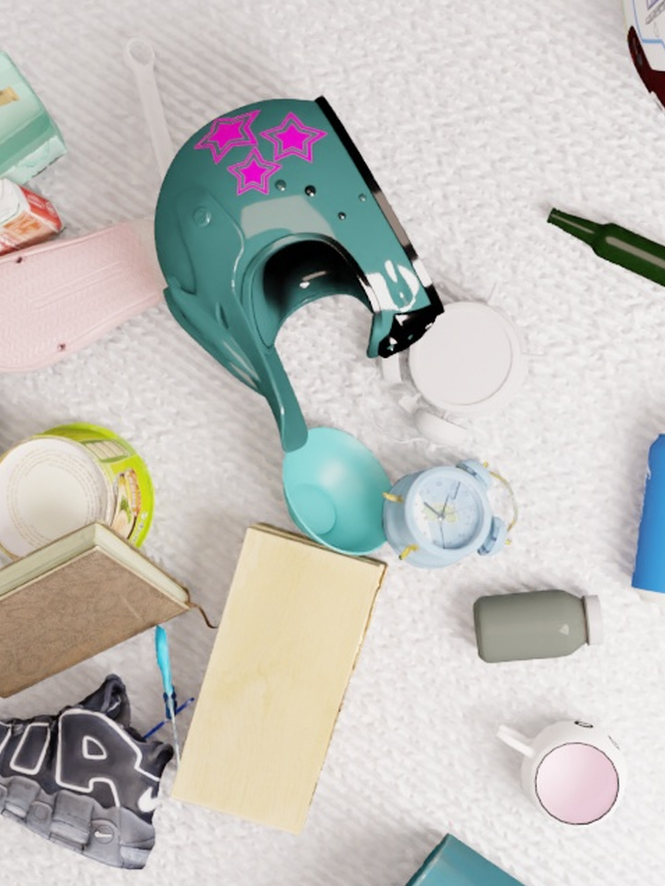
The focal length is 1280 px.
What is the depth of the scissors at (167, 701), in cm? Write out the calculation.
Opposite edges: (158, 626), (176, 760)
True span across the view ≈ 11.9 cm
Span in the image = √((176 - 158)² + (760 - 626)²) = 135 px
Depth = focal length · true span / span in the image = 1280 · 11.9 / 135 = 112.8 cm
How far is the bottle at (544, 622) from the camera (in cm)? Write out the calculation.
Opposite edges: (474, 628), (601, 618)
True span across the view ≈ 11.2 cm
Span in the image = √((601 - 474)² + (628 - 618)²) = 127 px
Depth = focal length · true span / span in the image = 1280 · 11.2 / 127 = 112.9 cm
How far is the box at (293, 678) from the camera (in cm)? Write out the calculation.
Opposite edges: (317, 544), (233, 817)
True span across the view ≈ 25.3 cm
Span in the image = √((317 - 233)² + (817 - 544)²) = 286 px
Depth = focal length · true span / span in the image = 1280 · 25.3 / 286 = 113.2 cm
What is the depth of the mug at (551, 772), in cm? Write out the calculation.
Opposite edges: (499, 739), (613, 740)
True span across the view ≈ 9.8 cm
Span in the image = √((613 - 499)² + (740 - 739)²) = 114 px
Depth = focal length · true span / span in the image = 1280 · 9.8 / 114 = 110.0 cm
